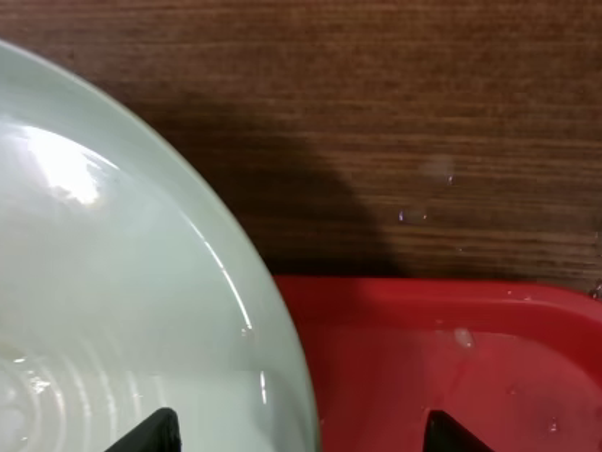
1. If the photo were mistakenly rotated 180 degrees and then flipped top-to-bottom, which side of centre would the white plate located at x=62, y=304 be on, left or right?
right
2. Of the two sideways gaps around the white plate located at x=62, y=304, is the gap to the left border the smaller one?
yes
